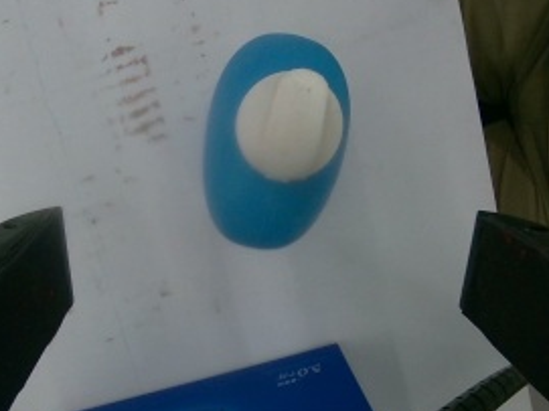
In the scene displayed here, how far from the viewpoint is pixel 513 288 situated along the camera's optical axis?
3.40 inches

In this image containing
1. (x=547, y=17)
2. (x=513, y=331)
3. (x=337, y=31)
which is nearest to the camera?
(x=513, y=331)

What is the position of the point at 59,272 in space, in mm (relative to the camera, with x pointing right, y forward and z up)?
(-44, 86, -14)

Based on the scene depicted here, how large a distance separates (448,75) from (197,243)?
8.85 inches

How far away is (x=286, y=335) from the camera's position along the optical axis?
350 millimetres

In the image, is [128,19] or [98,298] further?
[98,298]

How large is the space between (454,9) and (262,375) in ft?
1.00

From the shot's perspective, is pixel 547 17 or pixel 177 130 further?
pixel 547 17

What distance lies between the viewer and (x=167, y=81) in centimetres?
31.2

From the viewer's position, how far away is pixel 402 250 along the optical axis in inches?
13.88

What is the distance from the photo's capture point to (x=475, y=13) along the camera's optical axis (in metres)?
0.46

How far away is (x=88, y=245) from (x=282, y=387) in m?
0.18

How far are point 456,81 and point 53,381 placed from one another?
1.269ft

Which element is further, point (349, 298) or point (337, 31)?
point (349, 298)

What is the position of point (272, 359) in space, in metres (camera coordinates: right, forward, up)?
(-0.003, 0.351, -0.122)

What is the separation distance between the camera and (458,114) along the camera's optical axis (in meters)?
0.34

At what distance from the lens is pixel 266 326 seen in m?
0.35

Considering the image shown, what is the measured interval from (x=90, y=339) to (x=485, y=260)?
31.6cm

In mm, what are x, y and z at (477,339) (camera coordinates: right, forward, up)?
(158, 370, -106)

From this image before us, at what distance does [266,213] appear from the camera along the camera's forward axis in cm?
16.4

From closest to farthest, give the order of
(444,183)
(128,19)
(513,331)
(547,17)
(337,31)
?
(513,331), (128,19), (337,31), (444,183), (547,17)

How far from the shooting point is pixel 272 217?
16.6 cm

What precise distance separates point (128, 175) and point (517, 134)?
0.42 meters
